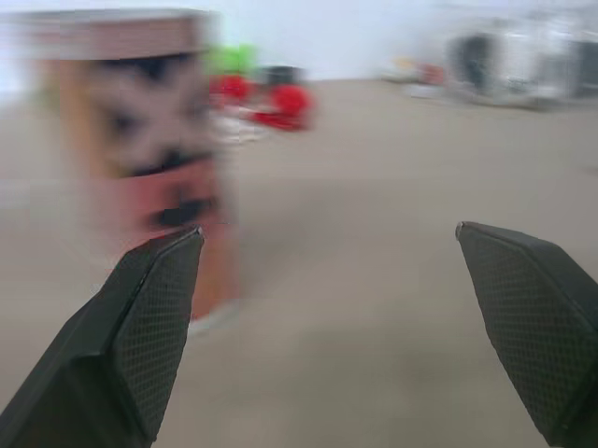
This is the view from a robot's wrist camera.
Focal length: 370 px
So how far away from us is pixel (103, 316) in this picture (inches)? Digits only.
2.4
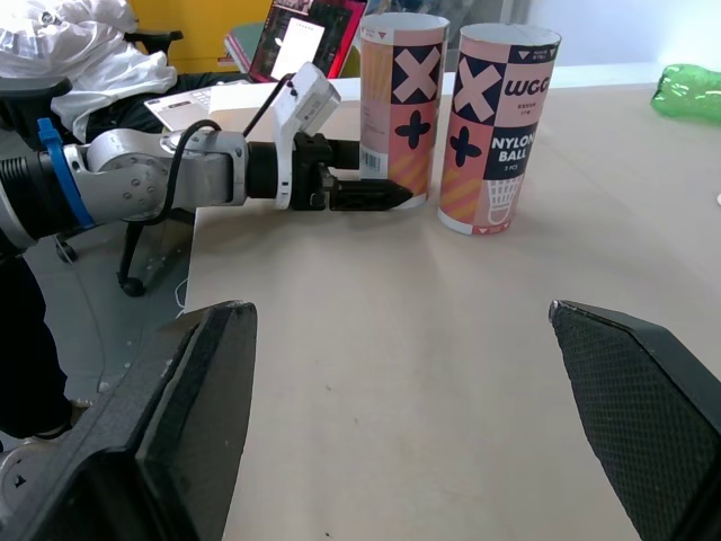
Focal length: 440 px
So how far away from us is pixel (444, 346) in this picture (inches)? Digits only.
10.3
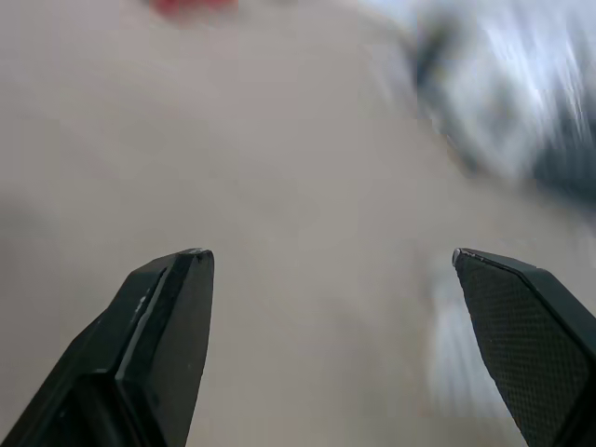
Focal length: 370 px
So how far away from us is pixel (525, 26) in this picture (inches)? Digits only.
10.9
